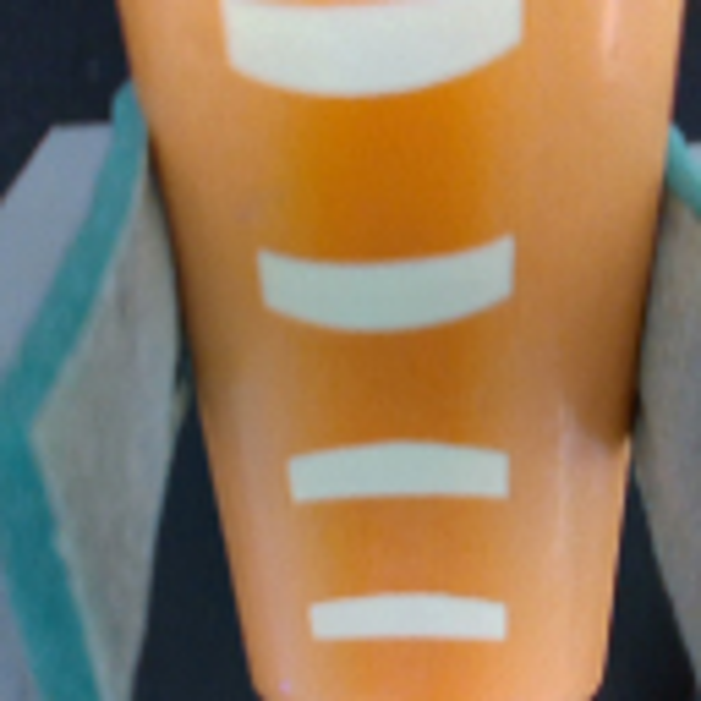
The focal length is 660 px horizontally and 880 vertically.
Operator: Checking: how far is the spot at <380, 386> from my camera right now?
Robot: ~8.1 cm
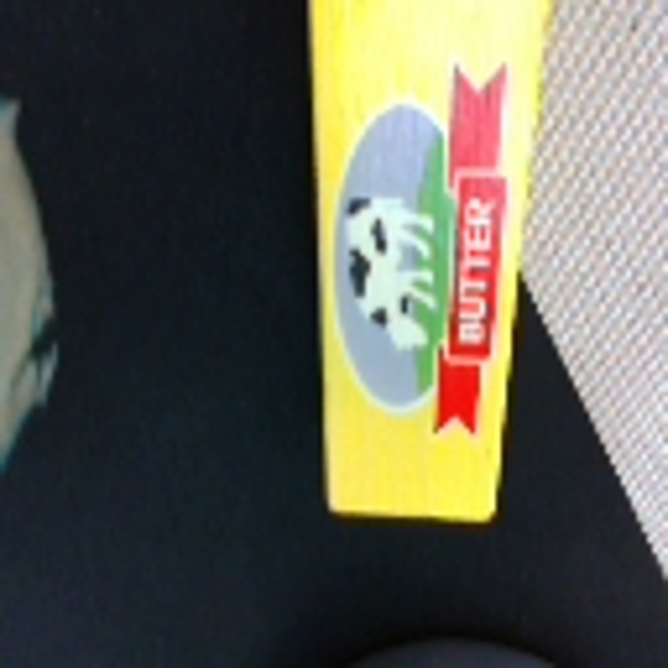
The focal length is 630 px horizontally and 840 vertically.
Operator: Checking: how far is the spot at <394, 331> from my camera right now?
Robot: ~10.4 cm
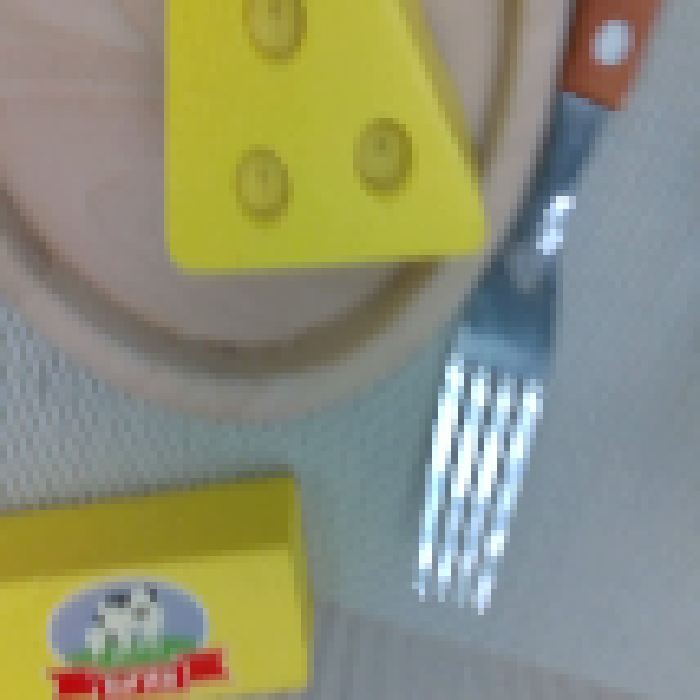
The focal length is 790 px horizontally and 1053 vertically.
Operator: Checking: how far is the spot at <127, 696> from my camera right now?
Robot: ~22.0 cm
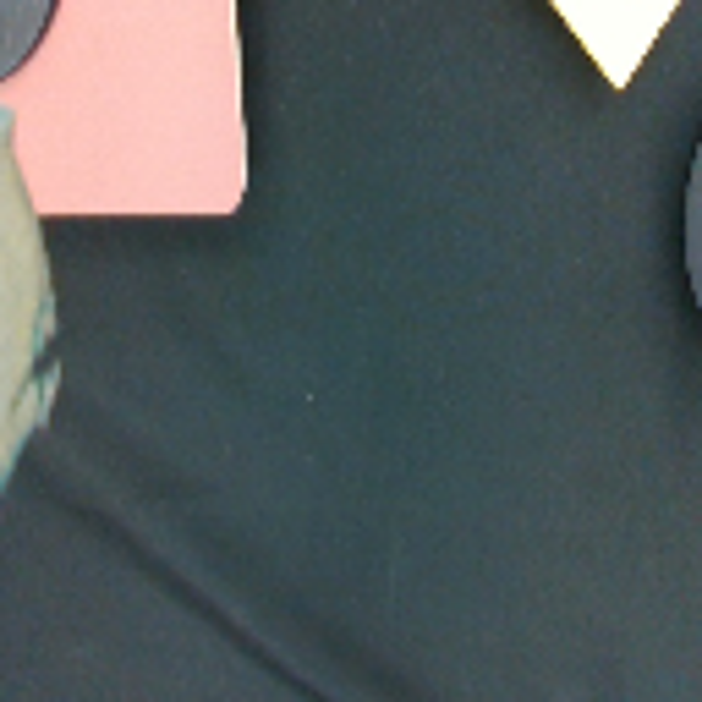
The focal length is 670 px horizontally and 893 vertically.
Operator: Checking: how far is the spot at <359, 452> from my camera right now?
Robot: ~33.8 cm
